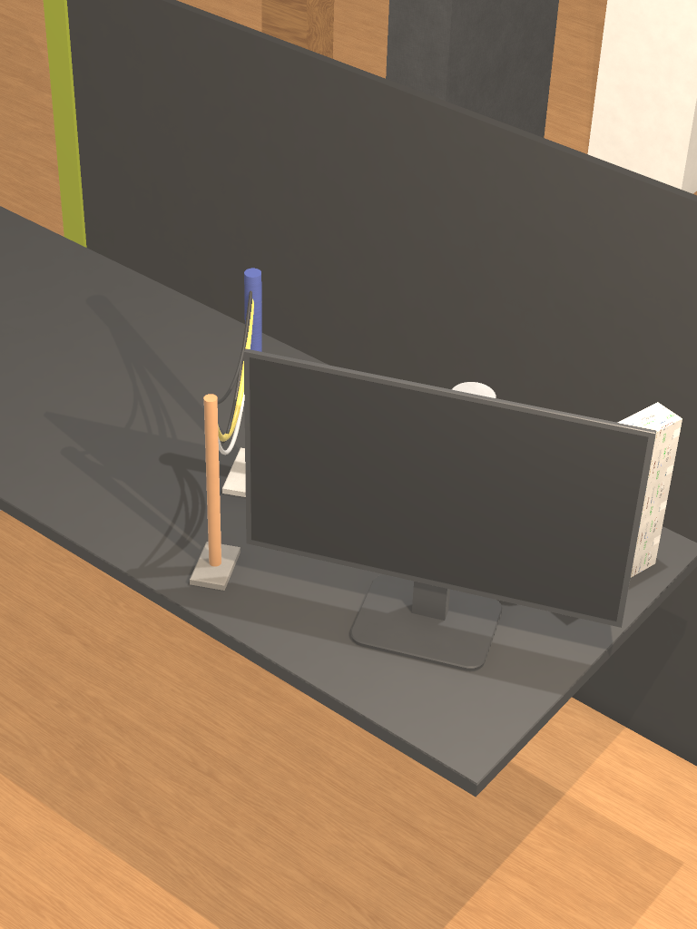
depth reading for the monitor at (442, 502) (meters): 2.59
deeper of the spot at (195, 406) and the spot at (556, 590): spot at (195, 406)
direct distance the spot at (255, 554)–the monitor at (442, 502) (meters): 0.43
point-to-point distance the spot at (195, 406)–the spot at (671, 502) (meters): 0.95
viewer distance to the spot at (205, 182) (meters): 3.76
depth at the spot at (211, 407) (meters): 2.63
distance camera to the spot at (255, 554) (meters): 2.88
